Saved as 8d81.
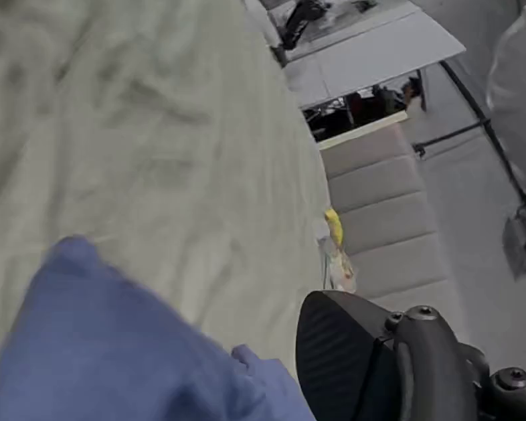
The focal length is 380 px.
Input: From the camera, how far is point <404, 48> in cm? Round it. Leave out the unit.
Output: 302
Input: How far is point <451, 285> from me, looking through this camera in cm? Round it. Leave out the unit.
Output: 105
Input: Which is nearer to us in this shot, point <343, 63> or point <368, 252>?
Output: point <368, 252>
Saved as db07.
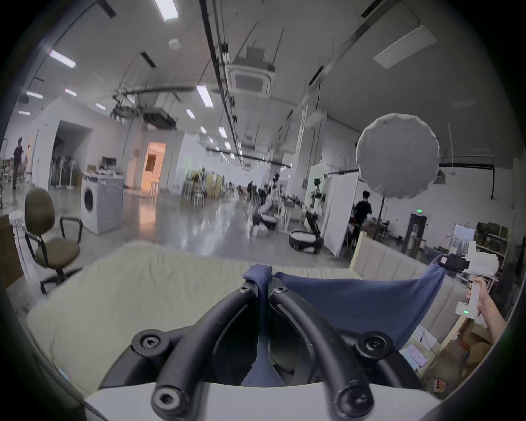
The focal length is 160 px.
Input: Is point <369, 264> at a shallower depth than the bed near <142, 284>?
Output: nope
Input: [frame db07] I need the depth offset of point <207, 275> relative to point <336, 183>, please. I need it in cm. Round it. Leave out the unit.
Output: -273
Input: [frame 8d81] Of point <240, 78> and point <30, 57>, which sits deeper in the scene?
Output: point <240, 78>
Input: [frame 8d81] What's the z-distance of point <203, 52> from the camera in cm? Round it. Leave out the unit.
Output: 45
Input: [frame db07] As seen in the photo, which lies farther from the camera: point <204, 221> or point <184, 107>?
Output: point <184, 107>
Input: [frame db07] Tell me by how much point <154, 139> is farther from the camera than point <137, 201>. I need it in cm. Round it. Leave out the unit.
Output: 163
